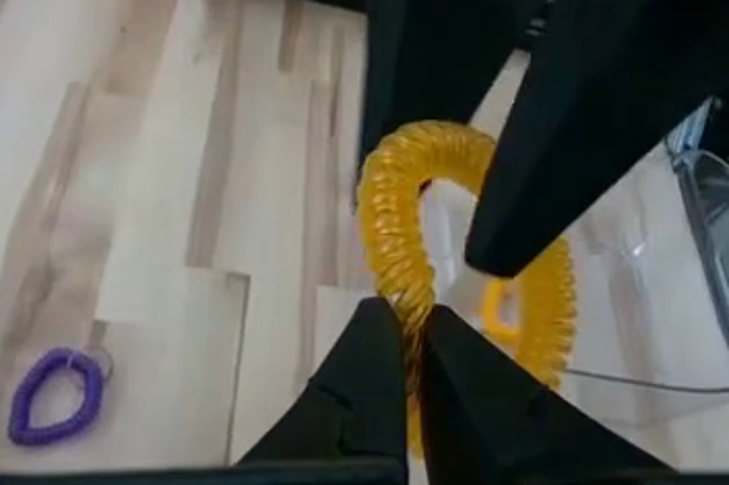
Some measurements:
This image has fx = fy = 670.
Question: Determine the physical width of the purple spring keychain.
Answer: About 0.044 m

